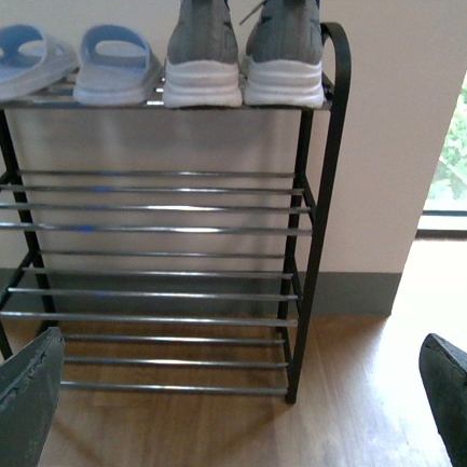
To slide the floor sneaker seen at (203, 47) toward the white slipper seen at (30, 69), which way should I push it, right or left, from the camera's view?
Left
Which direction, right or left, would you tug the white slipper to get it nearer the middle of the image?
Right
